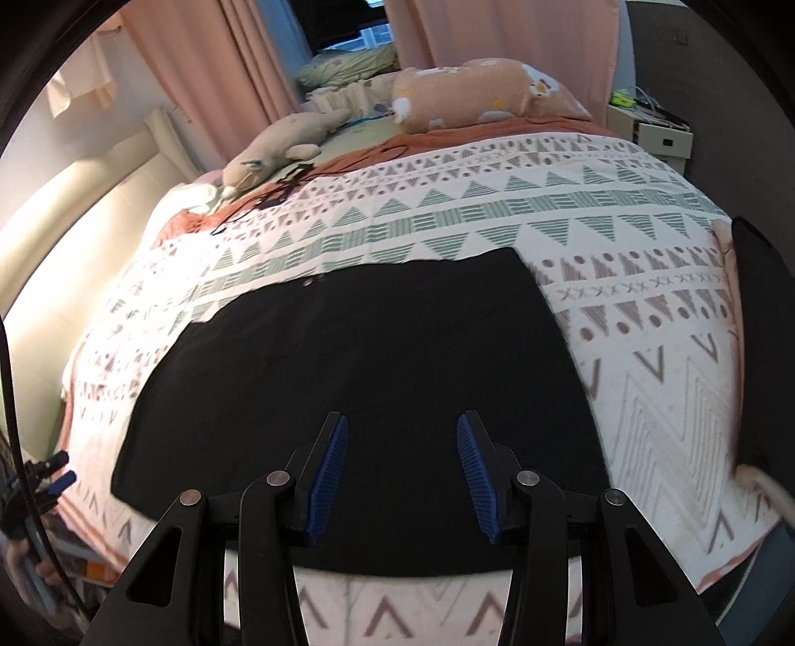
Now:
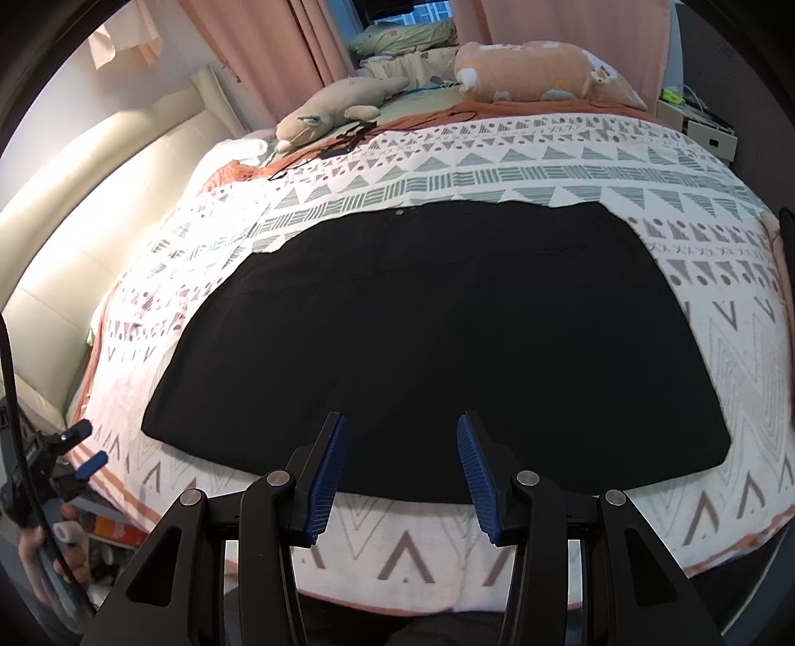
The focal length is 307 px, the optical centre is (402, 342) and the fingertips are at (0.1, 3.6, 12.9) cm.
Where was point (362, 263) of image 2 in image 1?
[270, 343]
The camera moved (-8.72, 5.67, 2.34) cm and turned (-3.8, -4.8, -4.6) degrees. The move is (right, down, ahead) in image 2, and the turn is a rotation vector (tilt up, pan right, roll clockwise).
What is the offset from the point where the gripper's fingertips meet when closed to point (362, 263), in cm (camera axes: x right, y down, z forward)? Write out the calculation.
Match in image 1: (270, 343)
Lens distortion: too large to triangulate
Estimated depth ≈ 35.0 cm
Right of the camera ≈ -4.7 cm
Down from the camera ≈ -9.3 cm
From the fingertips = (right, down, depth) - fingertips = (-4.7, -9.3, 35.0) - (0.1, 3.6, 12.9) = (-4.8, -12.9, 22.1) cm
Would closing now pinch that exact spot? no
